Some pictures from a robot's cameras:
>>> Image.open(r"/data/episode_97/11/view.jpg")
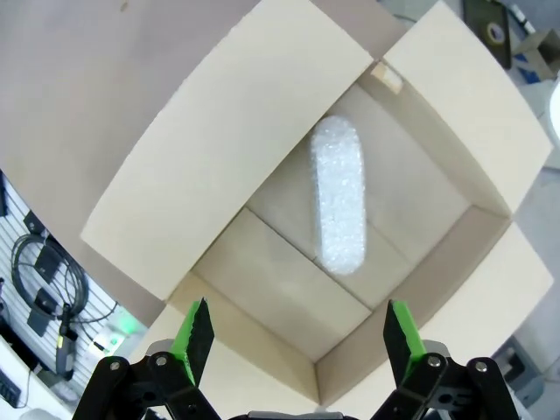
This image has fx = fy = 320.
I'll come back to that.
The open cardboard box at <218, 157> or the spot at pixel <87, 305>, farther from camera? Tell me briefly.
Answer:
The spot at pixel <87, 305>, I'd say.
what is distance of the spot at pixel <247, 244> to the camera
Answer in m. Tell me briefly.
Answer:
It's 0.421m away.
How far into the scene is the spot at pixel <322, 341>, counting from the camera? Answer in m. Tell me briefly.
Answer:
Roughly 0.456m from the viewpoint.
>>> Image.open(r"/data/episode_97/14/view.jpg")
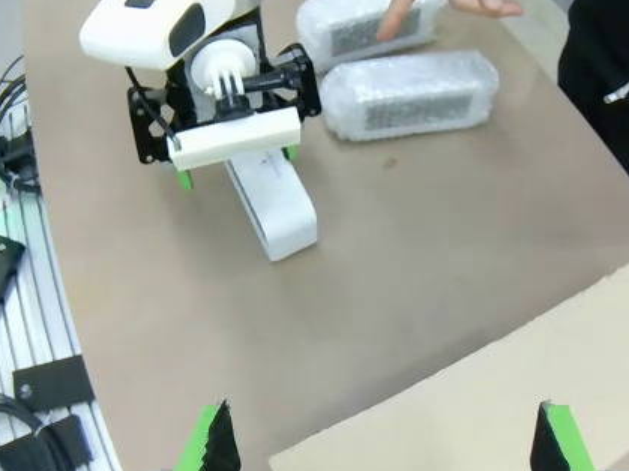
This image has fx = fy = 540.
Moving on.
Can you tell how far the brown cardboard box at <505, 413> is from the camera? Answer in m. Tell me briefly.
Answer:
0.324m.
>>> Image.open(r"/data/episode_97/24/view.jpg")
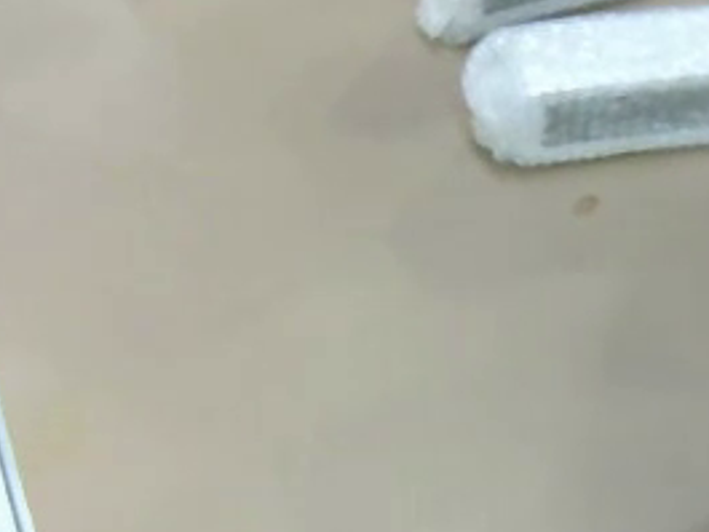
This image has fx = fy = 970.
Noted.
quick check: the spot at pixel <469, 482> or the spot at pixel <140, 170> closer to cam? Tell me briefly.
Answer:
The spot at pixel <469, 482> is in front.
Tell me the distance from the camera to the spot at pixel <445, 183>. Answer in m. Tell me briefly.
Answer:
Roughly 0.567m.
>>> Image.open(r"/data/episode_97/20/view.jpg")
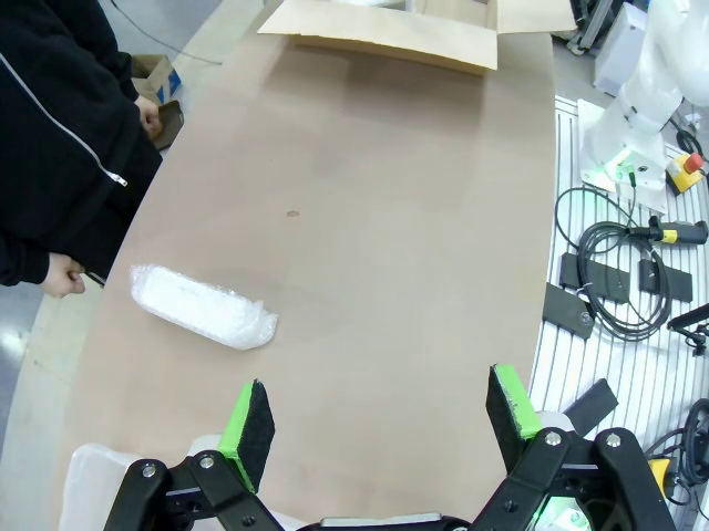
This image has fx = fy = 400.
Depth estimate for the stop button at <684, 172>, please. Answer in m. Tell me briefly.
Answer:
About 0.659m.
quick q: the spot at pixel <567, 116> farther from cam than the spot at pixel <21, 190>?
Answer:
yes
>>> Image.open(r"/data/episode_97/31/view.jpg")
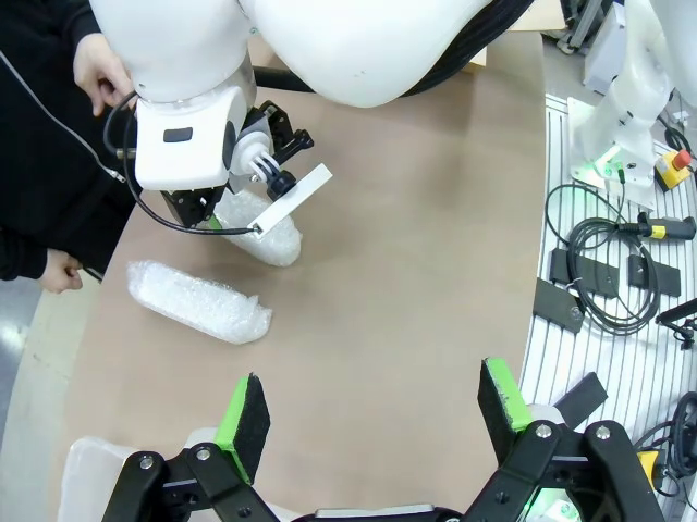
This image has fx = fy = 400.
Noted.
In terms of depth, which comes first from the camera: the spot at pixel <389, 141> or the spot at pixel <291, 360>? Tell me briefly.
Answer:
The spot at pixel <291, 360> sits closer.
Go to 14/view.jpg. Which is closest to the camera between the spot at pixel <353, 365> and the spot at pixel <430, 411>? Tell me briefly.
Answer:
Closer: the spot at pixel <430, 411>
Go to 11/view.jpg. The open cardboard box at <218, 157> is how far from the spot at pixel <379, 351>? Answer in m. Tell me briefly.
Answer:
Just about 0.306m.
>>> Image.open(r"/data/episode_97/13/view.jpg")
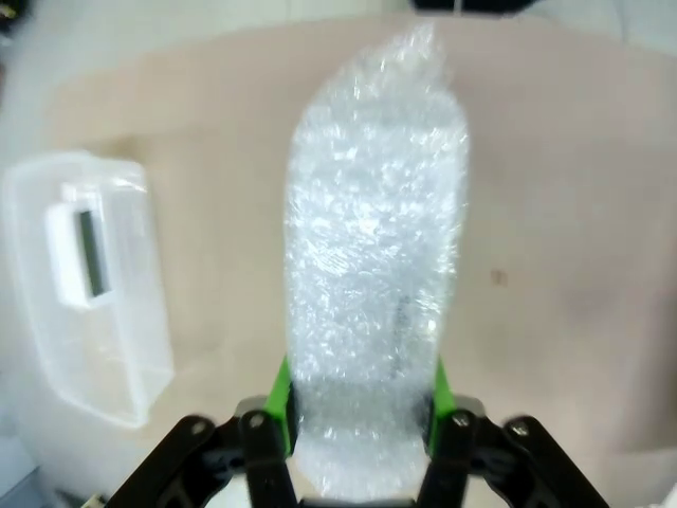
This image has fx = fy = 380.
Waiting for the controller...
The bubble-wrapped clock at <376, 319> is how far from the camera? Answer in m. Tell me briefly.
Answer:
Around 0.114m.
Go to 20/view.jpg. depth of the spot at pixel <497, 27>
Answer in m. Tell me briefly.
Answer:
0.528m or so.
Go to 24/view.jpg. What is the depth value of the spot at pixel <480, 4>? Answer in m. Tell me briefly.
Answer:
The spot at pixel <480, 4> sits about 0.583m away.
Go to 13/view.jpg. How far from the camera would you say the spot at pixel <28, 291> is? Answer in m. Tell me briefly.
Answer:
Close to 0.388m.
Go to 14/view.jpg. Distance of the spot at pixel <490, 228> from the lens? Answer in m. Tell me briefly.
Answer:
I'd say 0.516m.
